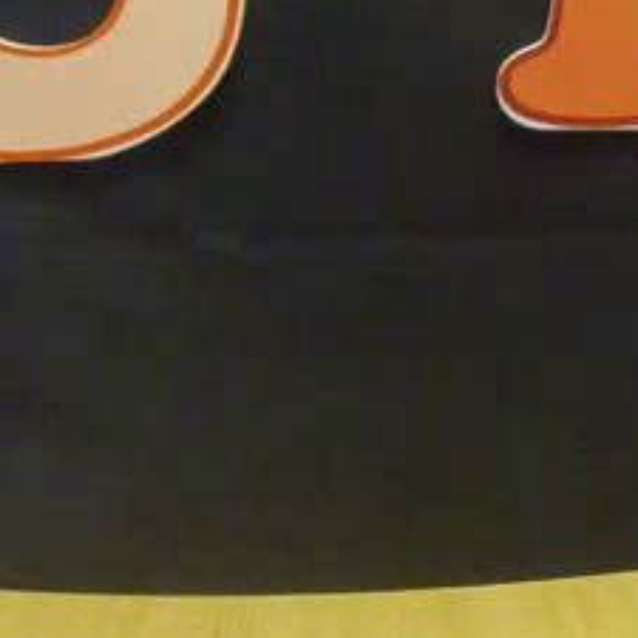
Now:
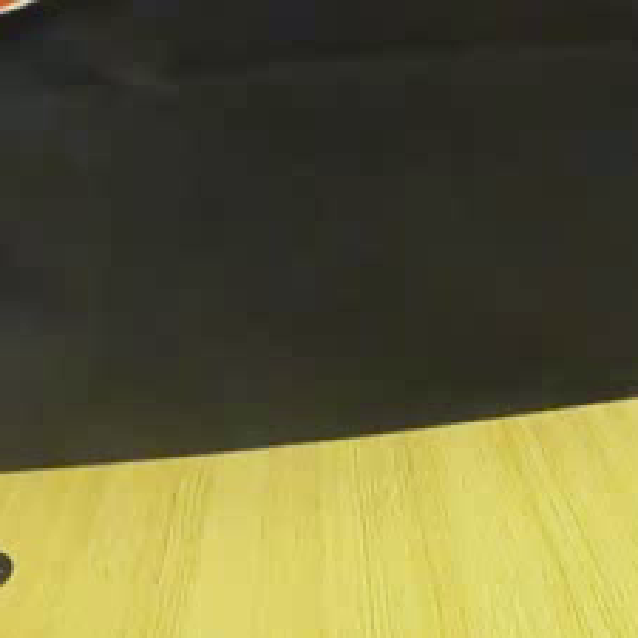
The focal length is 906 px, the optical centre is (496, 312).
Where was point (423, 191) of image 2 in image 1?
[488, 363]
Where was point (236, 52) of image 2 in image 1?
[317, 217]
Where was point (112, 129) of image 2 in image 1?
[187, 280]
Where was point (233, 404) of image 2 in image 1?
[281, 549]
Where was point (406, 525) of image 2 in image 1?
out of view
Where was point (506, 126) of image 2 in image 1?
[574, 305]
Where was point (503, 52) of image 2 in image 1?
[577, 234]
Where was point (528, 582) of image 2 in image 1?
out of view
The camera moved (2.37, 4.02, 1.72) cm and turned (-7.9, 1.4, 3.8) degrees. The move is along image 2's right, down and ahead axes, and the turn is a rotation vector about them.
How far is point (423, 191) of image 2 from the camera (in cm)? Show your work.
Match in image 1: (488, 363)
Lens distortion: too large to triangulate
Depth ≈ 51.5 cm
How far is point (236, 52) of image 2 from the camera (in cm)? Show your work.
Match in image 1: (317, 217)
Lens distortion: too large to triangulate
Depth ≈ 45.6 cm
